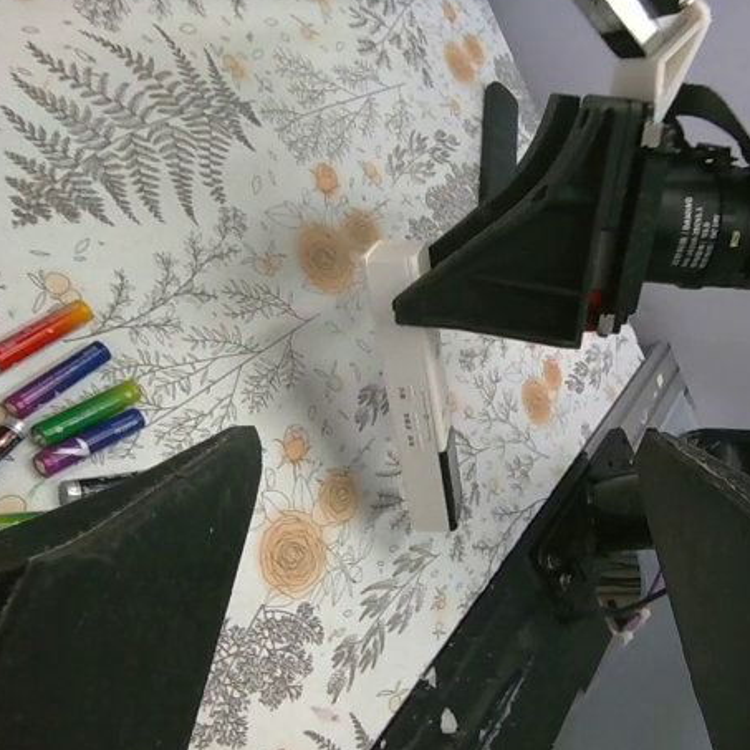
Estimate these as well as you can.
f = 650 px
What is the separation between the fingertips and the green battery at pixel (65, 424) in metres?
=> 0.183
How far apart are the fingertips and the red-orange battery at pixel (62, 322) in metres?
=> 0.196
